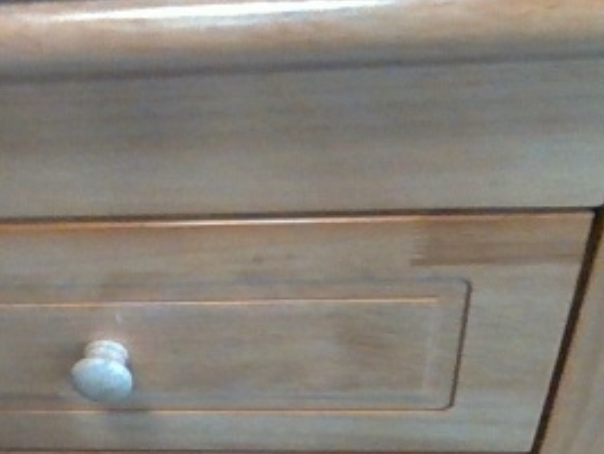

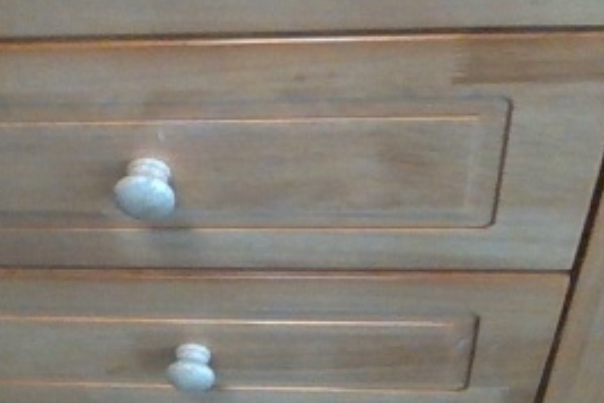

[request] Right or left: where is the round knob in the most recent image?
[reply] left
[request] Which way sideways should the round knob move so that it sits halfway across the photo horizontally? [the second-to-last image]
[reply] right
